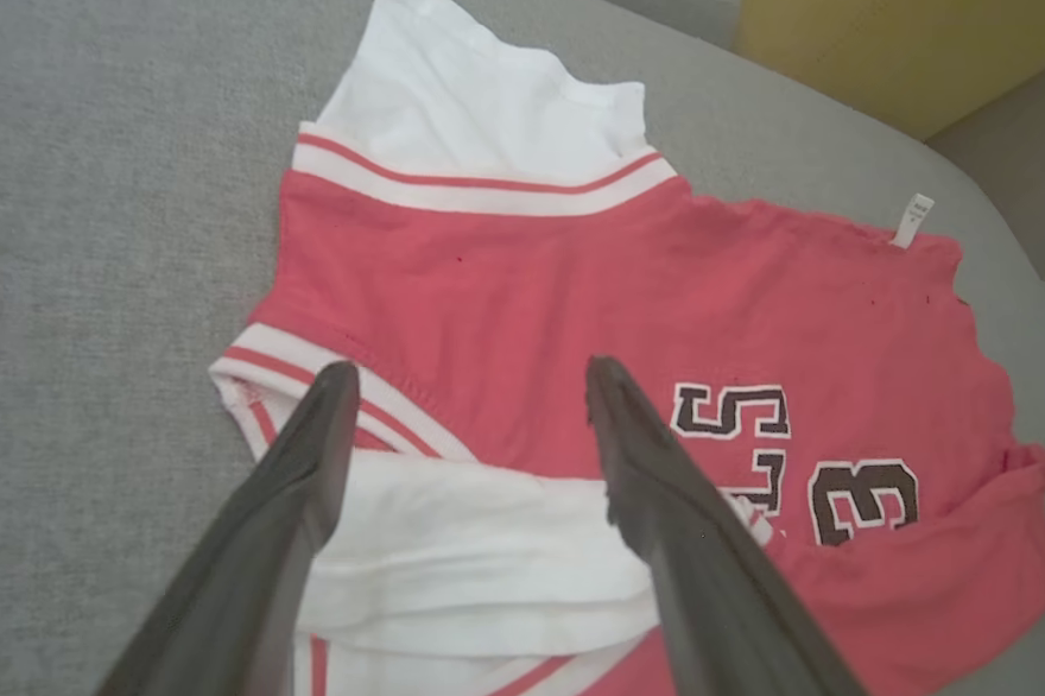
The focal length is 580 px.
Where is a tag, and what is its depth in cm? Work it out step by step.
Pixel: (920, 207)
Edge pixels: (897, 245), (925, 196)
Span in the image = √((925 - 897)² + (245 - 196)²) = 56 px
Actual span ≈ 3.3 cm
Depth = focal length · actual span / span in the image = 580 · 3.3 / 56 = 34.2 cm
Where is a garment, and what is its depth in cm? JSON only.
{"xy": [502, 245], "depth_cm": 21.1}
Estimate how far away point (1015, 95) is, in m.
0.656
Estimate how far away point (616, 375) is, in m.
0.096
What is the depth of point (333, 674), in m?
0.142
